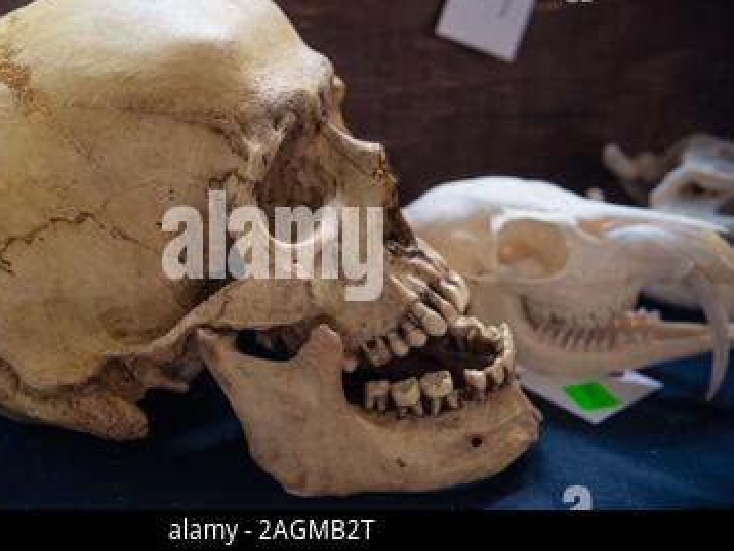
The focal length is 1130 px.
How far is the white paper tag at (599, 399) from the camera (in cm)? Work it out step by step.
Opposite edges: (520, 381), (663, 386)
Actual size ~ 5.7 cm
Size in the image = sqrt((663 - 520)**2 + (386 - 381)**2) = 143 px
Depth = focal length * actual size / size in the image = 1130 * 5.7 / 143 = 45.0 cm
